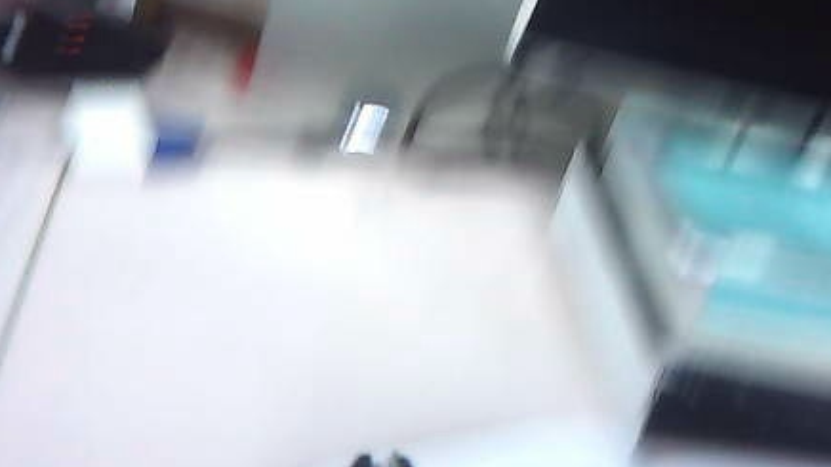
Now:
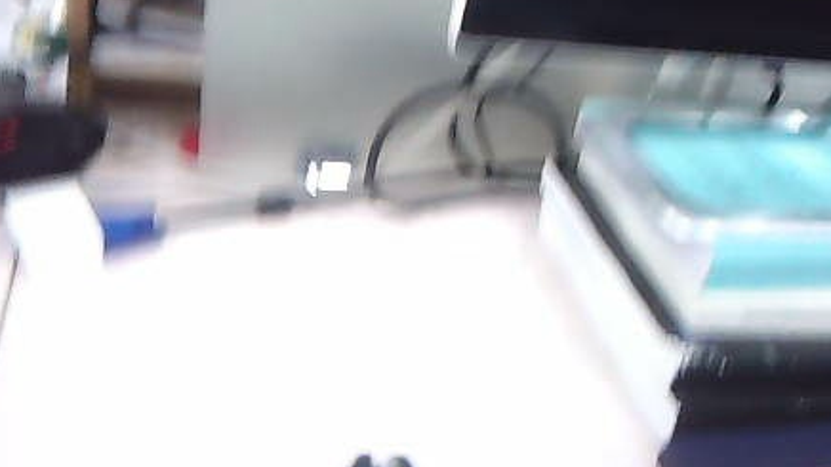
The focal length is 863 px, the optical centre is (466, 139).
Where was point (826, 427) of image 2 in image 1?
[788, 458]
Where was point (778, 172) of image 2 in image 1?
[795, 209]
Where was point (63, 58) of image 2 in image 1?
out of view
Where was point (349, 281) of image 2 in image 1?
[371, 233]
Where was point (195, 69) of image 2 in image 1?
[260, 8]
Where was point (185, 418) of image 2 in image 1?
[204, 335]
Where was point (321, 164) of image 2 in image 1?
[363, 106]
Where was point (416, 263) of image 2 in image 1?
[435, 228]
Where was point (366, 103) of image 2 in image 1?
[415, 65]
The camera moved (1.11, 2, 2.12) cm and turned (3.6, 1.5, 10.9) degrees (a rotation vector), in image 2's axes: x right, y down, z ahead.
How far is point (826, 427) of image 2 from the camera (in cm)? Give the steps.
Match in image 1: (788, 458)
Lens distortion: small
With the camera's turn undone = (788, 458) rotated by (-3.6, -1.5, -10.9) degrees = (830, 451)
Shift in y = 451 - 427 = 24 px
Pixels from centre = 451 - 139 = 312 px
Depth = (focal length * move down - pixels from centre * move ahead) / shift = (863 * 2 - 312 * 2.12) / 24 = (1726 - 661.44) / 24 = 1064.56 / 24 = 44.4 cm
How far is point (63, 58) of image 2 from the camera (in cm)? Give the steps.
Match in image 1: out of view, so can't triangulate
Depth ≈ 58.2 cm
